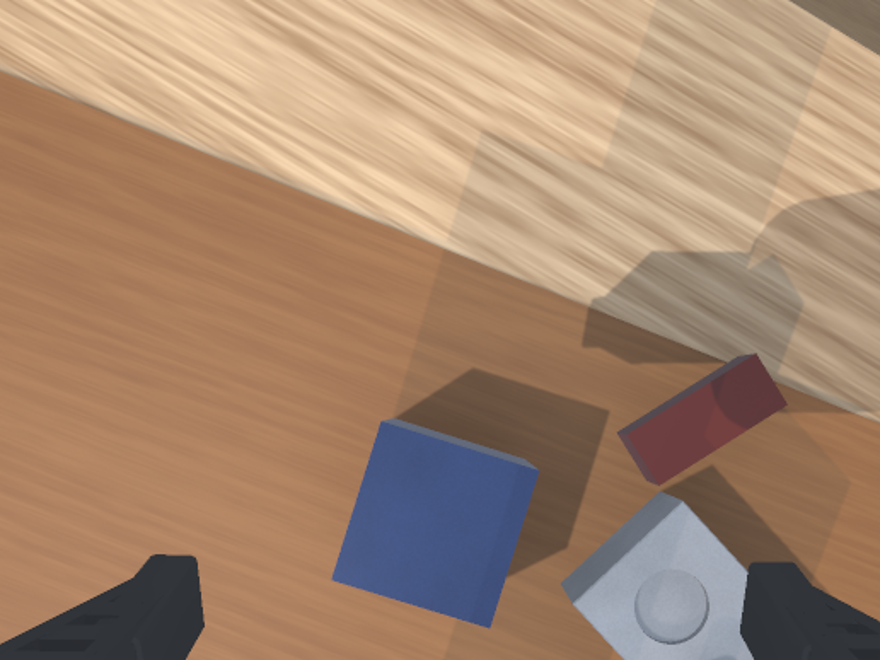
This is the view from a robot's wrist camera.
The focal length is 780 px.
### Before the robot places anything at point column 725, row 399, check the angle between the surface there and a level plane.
around 0°

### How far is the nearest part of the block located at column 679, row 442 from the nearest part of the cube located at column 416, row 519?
around 1.4 in

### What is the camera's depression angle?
around 84°

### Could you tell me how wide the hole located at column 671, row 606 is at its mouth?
around 1.0 in

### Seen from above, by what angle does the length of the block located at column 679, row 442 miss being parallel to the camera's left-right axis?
around 32°

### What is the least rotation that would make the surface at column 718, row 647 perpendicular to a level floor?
around 90°

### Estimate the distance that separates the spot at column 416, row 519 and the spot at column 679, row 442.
around 3.8 in

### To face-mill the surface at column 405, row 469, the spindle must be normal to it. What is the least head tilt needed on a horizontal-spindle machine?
around 90°

